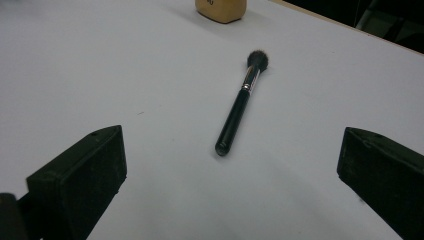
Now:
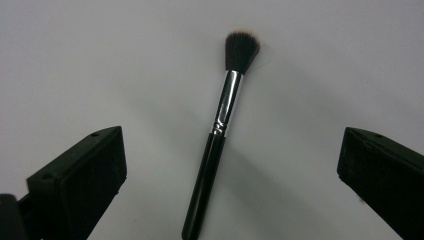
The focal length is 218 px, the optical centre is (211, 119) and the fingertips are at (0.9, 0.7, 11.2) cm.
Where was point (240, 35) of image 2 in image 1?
[260, 52]
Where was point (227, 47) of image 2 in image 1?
[250, 57]
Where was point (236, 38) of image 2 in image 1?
[257, 53]
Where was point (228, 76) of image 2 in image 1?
[251, 68]
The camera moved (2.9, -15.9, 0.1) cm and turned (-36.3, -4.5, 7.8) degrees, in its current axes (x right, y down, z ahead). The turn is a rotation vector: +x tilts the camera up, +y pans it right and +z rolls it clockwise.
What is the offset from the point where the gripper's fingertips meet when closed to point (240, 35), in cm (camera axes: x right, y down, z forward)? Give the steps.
Same point in image 1: (260, 52)
Lens distortion: small
Without the rotation = (260, 52) rotated by (36.3, 4.5, -7.8) degrees = (287, -196)
Parallax in y = -196 - 35 = -231 px
Pixels from centre = -196 - 119 = -315 px
Depth = (focal length * move down - pixels from centre * move ahead) / parallax = (218 * (-15.9) - (-315) * 0.1) / (-231) = (-3466.2 - (-31.5)) / (-231) = -3434.7 / (-231) = 14.9 cm
Right of the camera = (x - centre x) * depth / focal length = (240 - 211) * 14.9 / 218 = 2.0 cm
Down from the camera = (y - centre y) * depth / focal length = (35 - 119) * 14.9 / 218 = -5.7 cm
From the fingertips = (right, down, depth) - fingertips = (2.0, -5.7, 14.9) - (0.9, 0.7, 11.2) = (1.1, -6.4, 3.7) cm
Between the fingers? no
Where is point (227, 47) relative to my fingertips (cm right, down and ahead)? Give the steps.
Same point in image 1: (250, 57)
Lens distortion: small
Without the rotation = (250, 57) rotated by (36.3, 4.5, -7.8) degrees = (269, -178)
Parallax in y = -178 - 47 = -225 px
Pixels from centre = -178 - 119 = -297 px
Depth = (focal length * move down - pixels from centre * move ahead) / parallax = (218 * (-15.9) - (-297) * 0.1) / (-225) = (-3466.2 - (-29.7)) / (-225) = -3436.5 / (-225) = 15.3 cm
Right of the camera = (x - centre x) * depth / focal length = (227 - 211) * 15.3 / 218 = 1.1 cm
Down from the camera = (y - centre y) * depth / focal length = (47 - 119) * 15.3 / 218 = -5.1 cm
From the fingertips = (right, down, depth) - fingertips = (1.1, -5.1, 15.3) - (0.9, 0.7, 11.2) = (0.2, -5.8, 4.1) cm
Between the fingers? no
